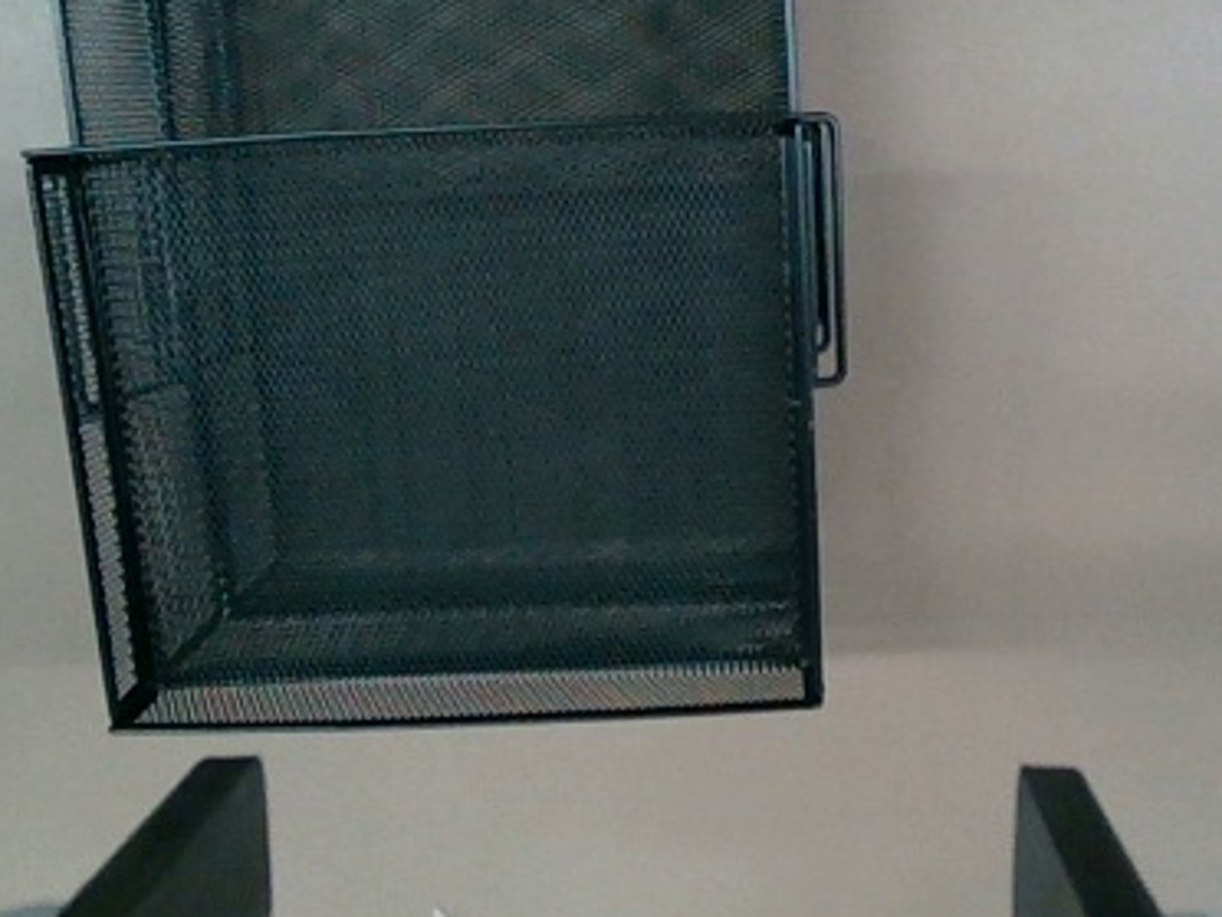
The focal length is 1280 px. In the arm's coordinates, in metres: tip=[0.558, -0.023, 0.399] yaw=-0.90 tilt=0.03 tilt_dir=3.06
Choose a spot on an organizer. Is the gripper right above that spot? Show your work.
Organizer: pixel (441, 215)
Going straight down, the gripper lands at: (723, 345)
Error right in the picture ≈ -0.121 m
Error up in the picture ≈ 0.059 m
Picture right, in the arm's axes = (cos(yaw), sin(yaw)) = (cos(-0.90), sin(-0.90)) = (0.622, -0.783)
Picture up, in the arm's axes = (-sin(yaw), cos(yaw)) = (0.783, 0.622)
Move = error right · picture right + error up · picture up = -0.121 · (0.622, -0.783) + 0.059 · (0.783, 0.622) = (-0.029, 0.131) m
Goal = tip + move = (0.558, -0.023) + (-0.029, 0.131) = (0.529, 0.108) m
Distance to move = √((-0.029)² + 0.131²) = 0.134 m
Lined up (within 0.02 m)? 0.134 ≥ 0.02, so no
